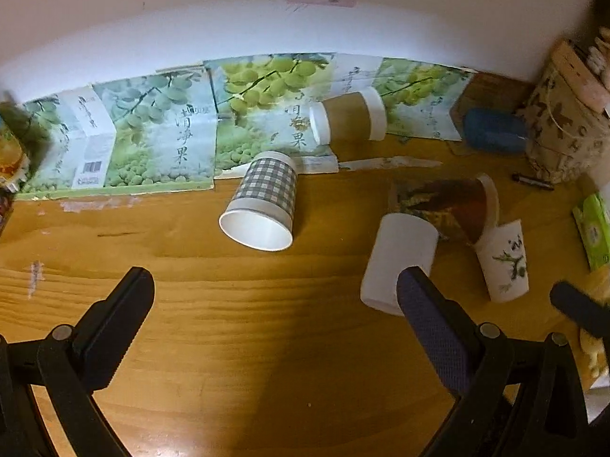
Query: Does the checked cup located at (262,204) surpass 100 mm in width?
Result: no
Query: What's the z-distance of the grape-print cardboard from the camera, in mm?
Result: 370 mm
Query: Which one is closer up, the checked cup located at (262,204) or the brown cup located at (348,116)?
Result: the checked cup
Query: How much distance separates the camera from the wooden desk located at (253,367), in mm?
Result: 237 mm
